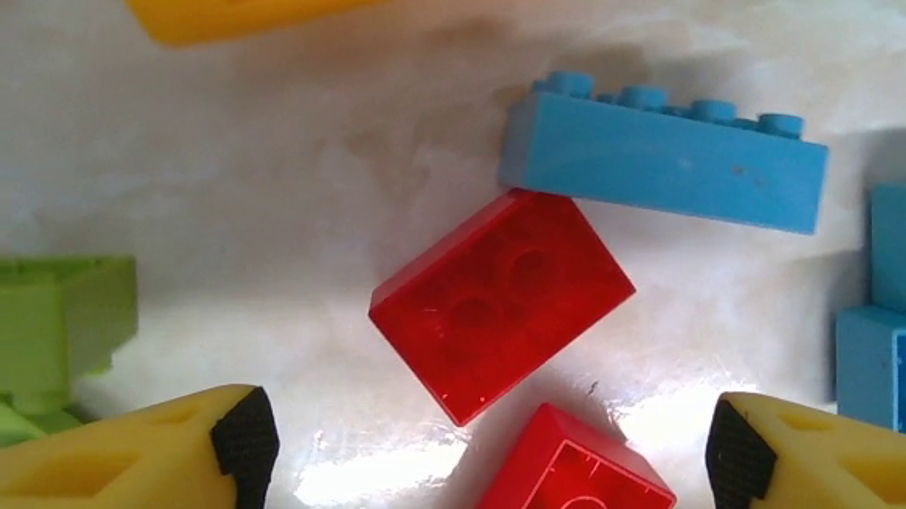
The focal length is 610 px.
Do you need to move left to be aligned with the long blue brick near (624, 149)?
no

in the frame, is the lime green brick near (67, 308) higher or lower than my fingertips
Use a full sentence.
In the frame, the lime green brick near (67, 308) appears higher than the fingertips.

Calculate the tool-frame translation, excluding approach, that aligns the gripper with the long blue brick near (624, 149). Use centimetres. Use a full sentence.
To line the gripper up with the long blue brick near (624, 149) in its own frame, it should move 2.6 cm to the right and 2.8 cm up.

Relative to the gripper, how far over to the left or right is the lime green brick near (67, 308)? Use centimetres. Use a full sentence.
Relative to the jaws, the side-to-side position of the lime green brick near (67, 308) is 7.7 cm to the left.

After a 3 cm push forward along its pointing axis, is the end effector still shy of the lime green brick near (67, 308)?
no

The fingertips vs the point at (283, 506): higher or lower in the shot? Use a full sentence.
The fingertips are higher in the shot.

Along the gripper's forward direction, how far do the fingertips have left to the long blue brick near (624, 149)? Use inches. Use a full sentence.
The fingertips would draw level with the long blue brick near (624, 149) after a forward move of 1.7 in.

